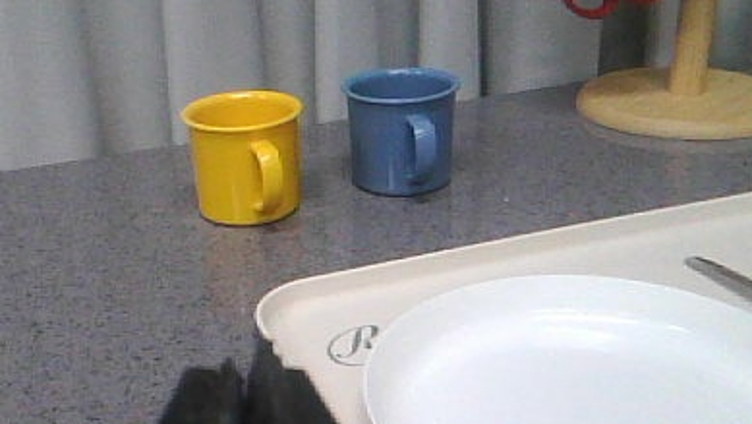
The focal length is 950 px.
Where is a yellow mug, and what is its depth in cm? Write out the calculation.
Location: (242, 153)
Edge pixels: (193, 165), (301, 150)
Size in the image = sqrt((301 - 193)^2 + (165 - 150)^2) = 109 px
Actual size ≈ 7.0 cm
Depth = focal length * actual size / size in the image = 950 * 7.0 / 109 = 61.0 cm
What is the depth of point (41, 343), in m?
0.490
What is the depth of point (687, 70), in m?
0.743
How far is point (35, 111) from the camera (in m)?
0.733
